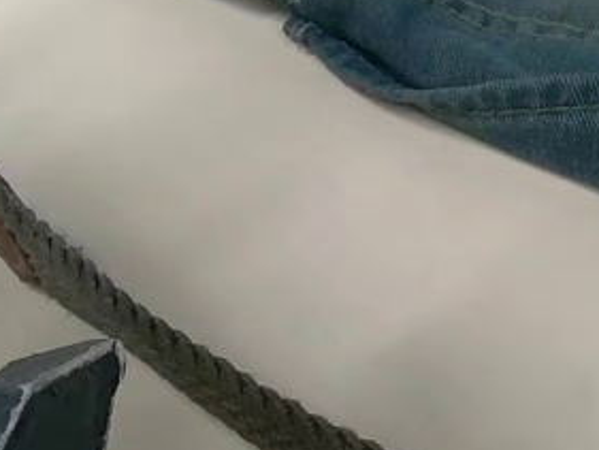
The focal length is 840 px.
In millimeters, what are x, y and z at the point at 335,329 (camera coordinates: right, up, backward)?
(8, -22, -175)

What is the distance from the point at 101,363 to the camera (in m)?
0.10

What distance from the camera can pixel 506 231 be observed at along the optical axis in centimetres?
19.5

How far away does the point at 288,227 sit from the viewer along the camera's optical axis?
0.660ft

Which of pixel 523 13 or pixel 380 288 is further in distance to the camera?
pixel 523 13

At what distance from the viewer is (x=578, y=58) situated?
0.21 m

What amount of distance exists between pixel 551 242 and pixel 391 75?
69 mm

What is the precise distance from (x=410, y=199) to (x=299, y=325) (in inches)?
1.92

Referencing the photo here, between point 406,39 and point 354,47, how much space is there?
0.057 feet

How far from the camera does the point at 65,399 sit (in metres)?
0.08

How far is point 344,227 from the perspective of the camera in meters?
0.20

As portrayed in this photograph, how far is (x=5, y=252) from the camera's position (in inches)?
7.32

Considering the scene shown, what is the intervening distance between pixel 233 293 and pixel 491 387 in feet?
0.20

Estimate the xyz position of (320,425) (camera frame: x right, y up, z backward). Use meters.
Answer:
(0.004, -0.036, -0.146)

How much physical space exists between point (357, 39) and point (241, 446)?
12.7 centimetres

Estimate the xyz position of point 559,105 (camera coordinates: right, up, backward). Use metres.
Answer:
(0.063, 0.028, -0.199)

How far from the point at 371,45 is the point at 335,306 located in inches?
3.40

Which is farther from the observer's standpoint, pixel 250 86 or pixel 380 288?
pixel 250 86

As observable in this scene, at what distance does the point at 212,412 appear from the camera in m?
0.16

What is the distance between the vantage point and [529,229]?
195 millimetres
